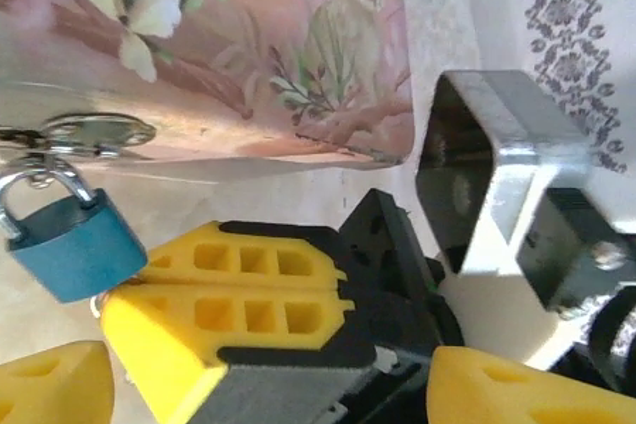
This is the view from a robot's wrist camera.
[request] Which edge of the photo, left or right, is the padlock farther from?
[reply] right
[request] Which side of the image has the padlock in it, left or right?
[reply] left
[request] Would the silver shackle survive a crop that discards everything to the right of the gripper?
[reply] yes
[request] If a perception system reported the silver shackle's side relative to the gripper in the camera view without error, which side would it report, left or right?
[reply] left
